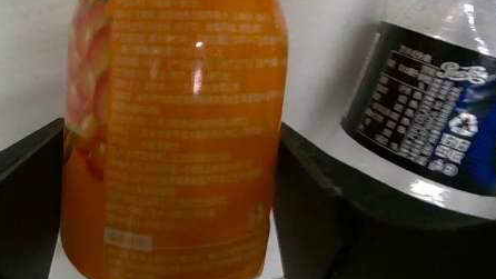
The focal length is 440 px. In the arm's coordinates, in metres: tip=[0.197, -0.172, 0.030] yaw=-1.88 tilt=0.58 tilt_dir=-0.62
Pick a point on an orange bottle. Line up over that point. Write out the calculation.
Orange bottle: pixel (176, 111)
Going straight down, the gripper lands at: (168, 130)
Gap right in the image: about -0.004 m
Gap up in the image: about 0.025 m
Image right, in the arm's axes = (cos(yaw), sin(yaw)) = (cos(-1.88), sin(-1.88)) = (-0.304, -0.953)
Image up, in the arm's axes = (-sin(yaw), cos(yaw)) = (0.953, -0.304)
Move = gap right * image right + gap up * image up = -0.004 * (-0.304, -0.953) + 0.025 * (0.953, -0.304) = (0.025, -0.004) m
Target = tip + move = (0.197, -0.172) + (0.025, -0.004) = (0.222, -0.176) m
Length of the move = sqrt(0.025^2 + (-0.004)^2) = 0.025 m
Lined up to begin with (within 0.02 m)? 0.025 >= 0.02, so no
